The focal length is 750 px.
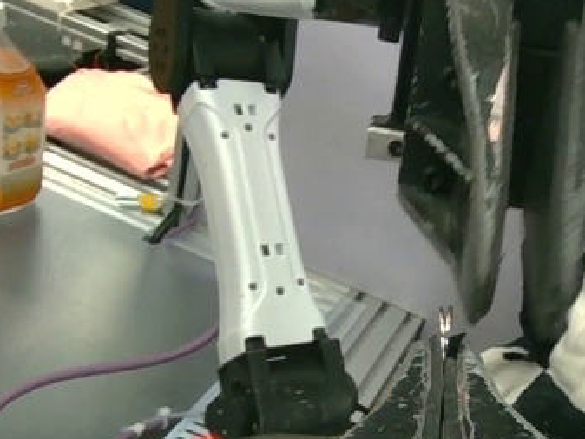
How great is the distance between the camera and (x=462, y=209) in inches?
7.59

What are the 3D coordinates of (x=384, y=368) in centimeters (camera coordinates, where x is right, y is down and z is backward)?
(9.2, 14.8, -73.7)

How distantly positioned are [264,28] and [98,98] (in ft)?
1.867

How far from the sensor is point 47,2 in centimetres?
132.1

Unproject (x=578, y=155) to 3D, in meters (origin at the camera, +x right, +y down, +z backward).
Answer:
(0.068, -0.016, -0.170)

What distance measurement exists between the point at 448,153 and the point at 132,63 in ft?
3.679

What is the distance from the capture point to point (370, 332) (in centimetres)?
78.5

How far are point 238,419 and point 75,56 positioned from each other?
38.67 inches

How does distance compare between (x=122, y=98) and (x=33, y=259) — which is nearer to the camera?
(x=33, y=259)

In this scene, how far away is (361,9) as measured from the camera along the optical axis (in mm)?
335

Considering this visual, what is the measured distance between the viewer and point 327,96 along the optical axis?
2.521 ft

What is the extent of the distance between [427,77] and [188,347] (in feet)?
1.744

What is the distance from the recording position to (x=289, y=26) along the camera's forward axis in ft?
1.888

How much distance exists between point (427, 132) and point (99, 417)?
1.591 ft

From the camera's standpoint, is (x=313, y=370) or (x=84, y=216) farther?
(x=84, y=216)

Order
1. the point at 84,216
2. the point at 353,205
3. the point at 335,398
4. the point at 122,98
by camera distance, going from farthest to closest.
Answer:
the point at 122,98
the point at 84,216
the point at 353,205
the point at 335,398

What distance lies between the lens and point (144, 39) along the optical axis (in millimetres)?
1308

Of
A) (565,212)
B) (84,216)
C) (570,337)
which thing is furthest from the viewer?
(84,216)

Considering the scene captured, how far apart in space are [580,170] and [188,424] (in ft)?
1.695

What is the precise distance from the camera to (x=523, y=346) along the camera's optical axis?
0.619 metres

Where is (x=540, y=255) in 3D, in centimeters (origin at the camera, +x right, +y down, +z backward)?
(6.0, 0.9, -17.4)

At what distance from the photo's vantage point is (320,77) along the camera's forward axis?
76.3cm
